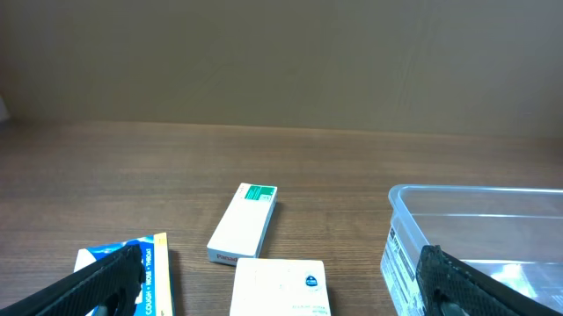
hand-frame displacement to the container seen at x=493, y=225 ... 223mm right; 121mm down; 166mm forward.
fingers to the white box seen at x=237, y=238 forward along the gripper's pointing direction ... 162mm.
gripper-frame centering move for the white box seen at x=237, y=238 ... 46mm left; 135mm down.
